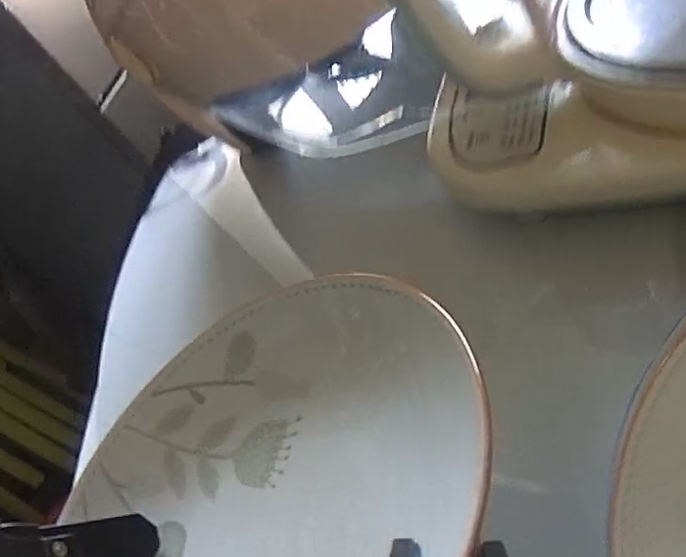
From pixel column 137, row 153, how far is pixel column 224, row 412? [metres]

1.199 metres

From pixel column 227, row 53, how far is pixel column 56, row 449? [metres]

1.311 metres

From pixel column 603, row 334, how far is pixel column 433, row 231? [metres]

0.119 metres

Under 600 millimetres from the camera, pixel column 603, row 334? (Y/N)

Y

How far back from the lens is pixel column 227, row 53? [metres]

0.404 metres

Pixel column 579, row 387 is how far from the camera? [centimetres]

27.0 centimetres

